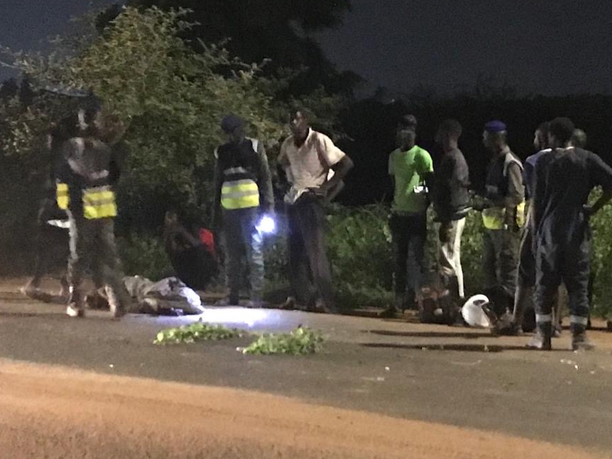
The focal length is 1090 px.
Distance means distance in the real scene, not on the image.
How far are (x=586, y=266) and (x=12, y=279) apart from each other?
9.25 m

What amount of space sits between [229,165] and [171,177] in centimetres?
355

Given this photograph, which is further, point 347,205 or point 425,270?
point 347,205

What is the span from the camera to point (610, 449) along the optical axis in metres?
6.23

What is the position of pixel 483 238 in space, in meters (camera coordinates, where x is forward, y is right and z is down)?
(12.76, 2.08, 0.11)

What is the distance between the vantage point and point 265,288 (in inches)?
536

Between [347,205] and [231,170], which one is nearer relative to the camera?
[231,170]

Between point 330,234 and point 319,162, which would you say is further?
point 330,234

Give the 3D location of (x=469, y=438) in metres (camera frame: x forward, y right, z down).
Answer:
(6.31, 0.95, 1.21)

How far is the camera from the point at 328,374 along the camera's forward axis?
8.30 metres

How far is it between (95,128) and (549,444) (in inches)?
254

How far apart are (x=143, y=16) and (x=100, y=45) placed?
76 cm

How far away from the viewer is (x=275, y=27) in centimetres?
2122

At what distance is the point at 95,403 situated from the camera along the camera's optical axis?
6.81 metres

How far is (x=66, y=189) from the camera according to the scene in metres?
11.0

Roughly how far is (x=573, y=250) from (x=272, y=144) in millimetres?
7496

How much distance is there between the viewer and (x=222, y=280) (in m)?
14.3

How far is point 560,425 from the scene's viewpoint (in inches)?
266

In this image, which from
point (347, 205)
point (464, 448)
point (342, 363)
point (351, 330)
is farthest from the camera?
point (347, 205)

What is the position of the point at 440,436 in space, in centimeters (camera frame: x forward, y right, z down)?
(631, 78, 120)

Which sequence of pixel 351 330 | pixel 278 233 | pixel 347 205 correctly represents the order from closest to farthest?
1. pixel 351 330
2. pixel 278 233
3. pixel 347 205

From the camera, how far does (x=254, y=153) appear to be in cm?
1214

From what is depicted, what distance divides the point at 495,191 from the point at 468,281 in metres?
2.38
